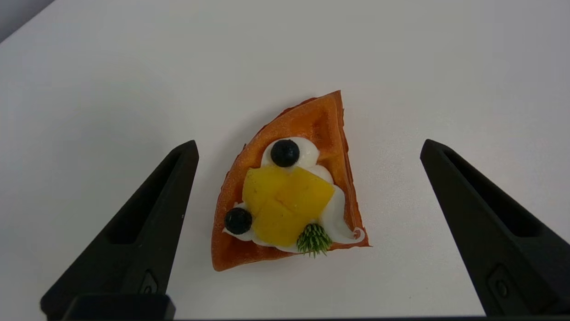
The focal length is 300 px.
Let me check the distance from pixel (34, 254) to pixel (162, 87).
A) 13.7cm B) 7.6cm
A)

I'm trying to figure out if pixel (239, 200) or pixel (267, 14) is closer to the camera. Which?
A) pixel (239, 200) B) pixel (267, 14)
A)

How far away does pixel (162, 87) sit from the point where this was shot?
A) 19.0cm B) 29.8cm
A)

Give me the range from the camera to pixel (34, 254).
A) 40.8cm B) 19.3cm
B)

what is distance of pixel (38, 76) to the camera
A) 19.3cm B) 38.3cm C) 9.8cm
A)

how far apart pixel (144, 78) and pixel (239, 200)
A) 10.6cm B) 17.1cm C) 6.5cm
A)

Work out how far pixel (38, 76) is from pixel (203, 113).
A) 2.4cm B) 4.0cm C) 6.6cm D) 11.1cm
D)

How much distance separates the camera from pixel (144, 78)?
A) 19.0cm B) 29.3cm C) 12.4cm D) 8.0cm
A)

